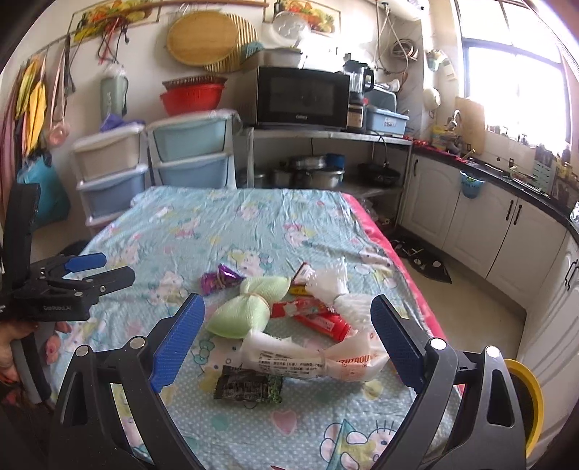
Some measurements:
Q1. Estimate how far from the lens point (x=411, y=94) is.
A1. Looking through the camera, point (x=411, y=94) is about 1353 mm away.

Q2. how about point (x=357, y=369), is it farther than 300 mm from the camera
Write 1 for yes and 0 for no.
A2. 0

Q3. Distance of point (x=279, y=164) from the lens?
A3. From where the picture was taken, point (x=279, y=164) is about 1251 mm away.

